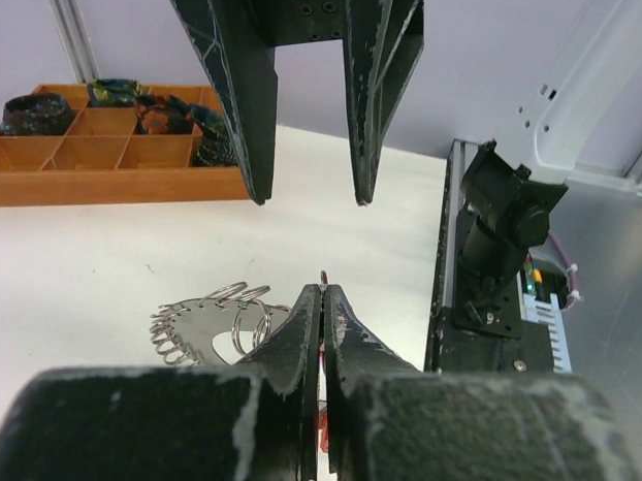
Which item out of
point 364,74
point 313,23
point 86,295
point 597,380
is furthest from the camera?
point 86,295

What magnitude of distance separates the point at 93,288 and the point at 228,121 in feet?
1.179

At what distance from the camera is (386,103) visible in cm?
16.0

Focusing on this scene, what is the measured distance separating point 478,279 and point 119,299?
386 millimetres

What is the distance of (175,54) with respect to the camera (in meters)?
0.743

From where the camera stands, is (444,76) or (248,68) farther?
(444,76)

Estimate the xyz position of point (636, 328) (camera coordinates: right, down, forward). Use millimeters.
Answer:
(340, 95, 421)

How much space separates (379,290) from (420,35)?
316mm

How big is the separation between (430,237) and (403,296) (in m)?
0.112

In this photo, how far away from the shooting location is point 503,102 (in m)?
0.650

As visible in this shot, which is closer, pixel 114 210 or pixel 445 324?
pixel 445 324

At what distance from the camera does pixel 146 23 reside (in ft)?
2.354

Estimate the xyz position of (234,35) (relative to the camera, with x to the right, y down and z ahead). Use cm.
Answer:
(-2.9, -7.0, 13.7)

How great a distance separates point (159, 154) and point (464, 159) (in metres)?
0.479

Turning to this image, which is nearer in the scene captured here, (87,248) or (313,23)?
(313,23)

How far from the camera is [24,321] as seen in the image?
1.274 feet

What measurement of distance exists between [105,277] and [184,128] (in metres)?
0.241

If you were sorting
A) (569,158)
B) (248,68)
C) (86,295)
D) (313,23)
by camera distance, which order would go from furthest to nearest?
(86,295) → (569,158) → (313,23) → (248,68)

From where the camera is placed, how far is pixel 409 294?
0.444 metres

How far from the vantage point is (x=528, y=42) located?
0.587m

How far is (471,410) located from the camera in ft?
0.103

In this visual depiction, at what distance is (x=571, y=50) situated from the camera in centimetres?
30.6

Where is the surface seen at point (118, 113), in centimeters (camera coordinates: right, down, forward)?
(-30.2, -19.0, 60.0)
